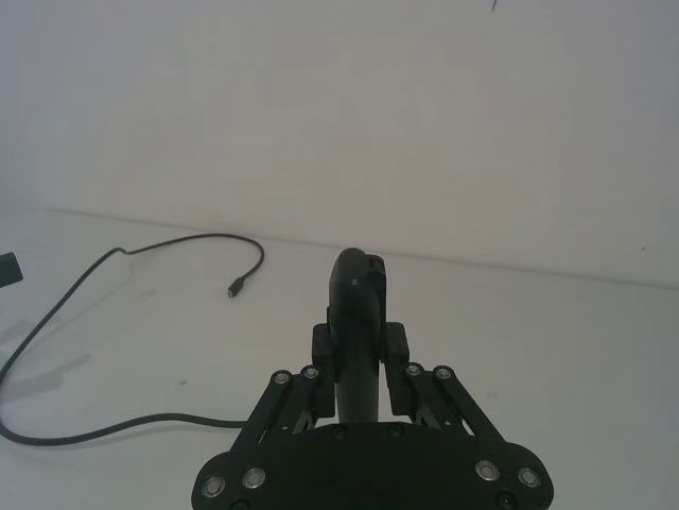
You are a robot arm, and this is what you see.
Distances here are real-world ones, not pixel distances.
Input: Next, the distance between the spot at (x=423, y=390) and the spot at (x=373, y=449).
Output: roughly 1.7 in
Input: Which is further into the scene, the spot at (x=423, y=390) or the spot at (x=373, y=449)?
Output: the spot at (x=423, y=390)
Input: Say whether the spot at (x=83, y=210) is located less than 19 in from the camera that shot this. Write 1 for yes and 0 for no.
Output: 0
